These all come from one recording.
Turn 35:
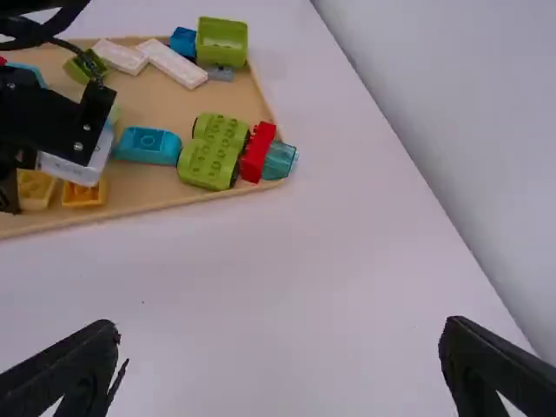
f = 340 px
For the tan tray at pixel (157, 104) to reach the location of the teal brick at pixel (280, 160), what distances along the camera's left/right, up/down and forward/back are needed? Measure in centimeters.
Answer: right 14.8, down 7.5 and back 4.6
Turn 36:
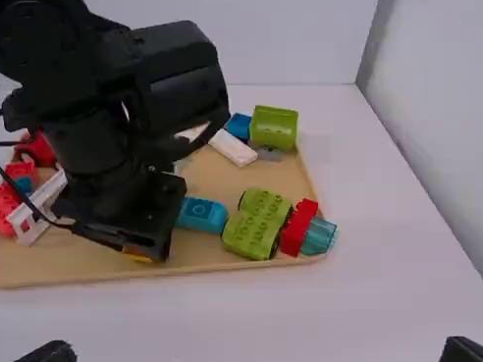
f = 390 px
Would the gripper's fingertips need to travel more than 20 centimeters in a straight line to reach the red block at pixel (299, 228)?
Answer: Yes.
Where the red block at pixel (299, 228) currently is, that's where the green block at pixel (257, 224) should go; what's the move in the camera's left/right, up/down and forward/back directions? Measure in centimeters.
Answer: right 4.6, down 0.4 and back 1.2
